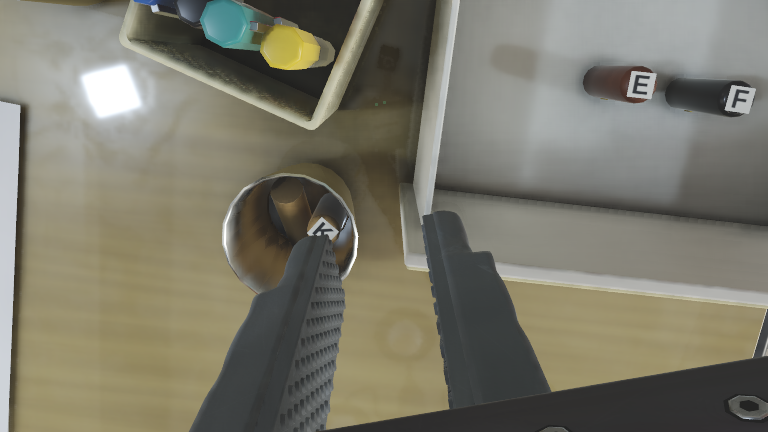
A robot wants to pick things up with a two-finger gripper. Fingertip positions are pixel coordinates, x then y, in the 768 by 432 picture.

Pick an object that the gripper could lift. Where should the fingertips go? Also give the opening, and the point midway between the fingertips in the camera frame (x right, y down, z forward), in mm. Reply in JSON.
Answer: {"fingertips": [[609, 121], [622, 44]], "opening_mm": 40, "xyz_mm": [122, -70, 313]}

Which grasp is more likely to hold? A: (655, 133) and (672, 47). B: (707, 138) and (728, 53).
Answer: B

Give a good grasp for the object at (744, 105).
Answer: [[697, 133], [714, 56]]

